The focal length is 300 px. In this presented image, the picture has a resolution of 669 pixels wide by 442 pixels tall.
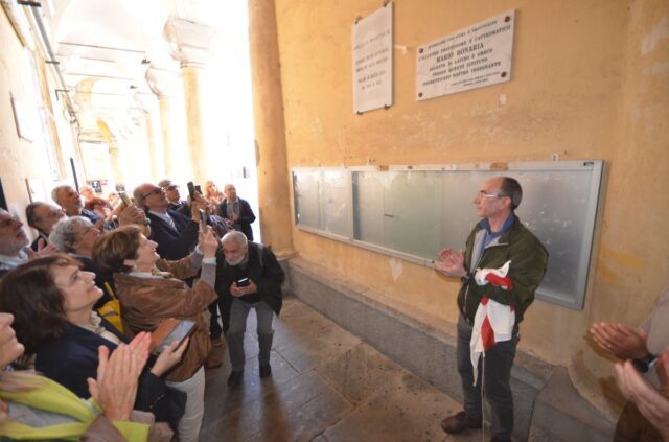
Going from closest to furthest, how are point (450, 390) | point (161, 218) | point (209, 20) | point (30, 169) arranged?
point (450, 390) < point (161, 218) < point (30, 169) < point (209, 20)

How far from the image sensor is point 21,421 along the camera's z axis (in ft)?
2.83

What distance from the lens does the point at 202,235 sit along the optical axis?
2266 millimetres

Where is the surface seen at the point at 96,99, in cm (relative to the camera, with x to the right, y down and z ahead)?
(-1568, -799, 1967)

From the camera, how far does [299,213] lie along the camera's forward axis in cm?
461

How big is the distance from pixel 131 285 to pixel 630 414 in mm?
2520

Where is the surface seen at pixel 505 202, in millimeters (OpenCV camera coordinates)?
(1014, -112, 1770)

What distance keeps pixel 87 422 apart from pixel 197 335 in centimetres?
91

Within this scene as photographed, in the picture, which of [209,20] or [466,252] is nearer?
[466,252]

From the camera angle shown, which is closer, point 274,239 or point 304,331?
point 304,331

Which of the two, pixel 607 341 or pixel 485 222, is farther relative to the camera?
pixel 485 222

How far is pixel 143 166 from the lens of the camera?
16.4 m

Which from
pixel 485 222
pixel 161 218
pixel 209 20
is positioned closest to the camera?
pixel 485 222

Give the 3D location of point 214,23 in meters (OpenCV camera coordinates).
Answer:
(-2.48, -4.09, 6.18)

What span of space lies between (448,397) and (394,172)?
2083 millimetres

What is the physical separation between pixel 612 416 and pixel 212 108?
24.4ft

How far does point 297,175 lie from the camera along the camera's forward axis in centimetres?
446

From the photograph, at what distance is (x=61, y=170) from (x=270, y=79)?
7.29 metres

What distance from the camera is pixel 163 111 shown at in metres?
8.52

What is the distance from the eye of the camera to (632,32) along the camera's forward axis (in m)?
1.48

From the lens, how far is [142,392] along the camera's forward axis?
135 cm

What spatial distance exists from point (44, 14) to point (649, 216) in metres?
9.11

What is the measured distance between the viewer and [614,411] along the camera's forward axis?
164 centimetres
